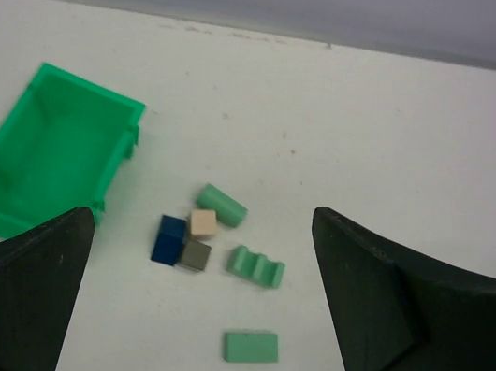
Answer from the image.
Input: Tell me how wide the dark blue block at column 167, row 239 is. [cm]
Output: ~3.1 centimetres
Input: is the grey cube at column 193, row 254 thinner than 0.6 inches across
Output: No
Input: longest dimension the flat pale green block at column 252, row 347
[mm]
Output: ~61 millimetres
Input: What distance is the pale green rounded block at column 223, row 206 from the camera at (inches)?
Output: ~16.9 inches
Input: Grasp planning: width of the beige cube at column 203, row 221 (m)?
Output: ~0.032 metres
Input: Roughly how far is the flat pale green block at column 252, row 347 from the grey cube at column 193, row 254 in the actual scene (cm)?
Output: ~12.0 centimetres
